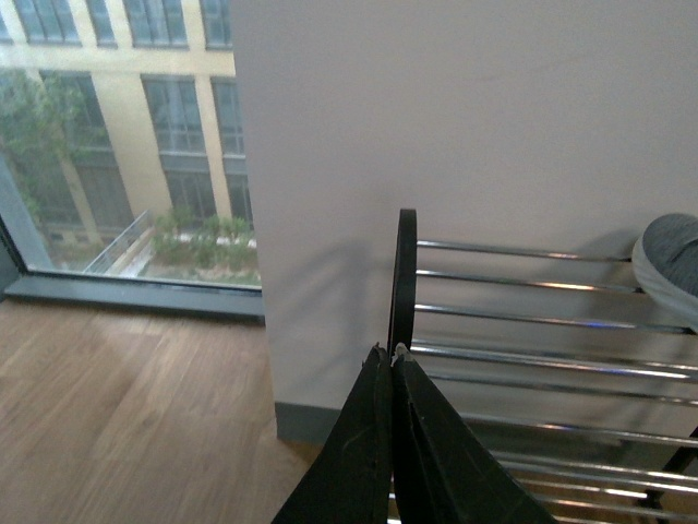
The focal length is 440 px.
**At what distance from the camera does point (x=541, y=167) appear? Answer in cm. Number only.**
45.8

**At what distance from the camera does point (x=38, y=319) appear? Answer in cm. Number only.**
115.9

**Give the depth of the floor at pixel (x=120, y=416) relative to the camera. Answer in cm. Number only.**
88.0

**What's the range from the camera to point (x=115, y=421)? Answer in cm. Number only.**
86.7

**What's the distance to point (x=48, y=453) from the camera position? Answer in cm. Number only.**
81.1

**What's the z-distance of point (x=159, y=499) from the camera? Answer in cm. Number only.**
73.1

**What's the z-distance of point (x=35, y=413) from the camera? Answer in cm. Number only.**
88.9

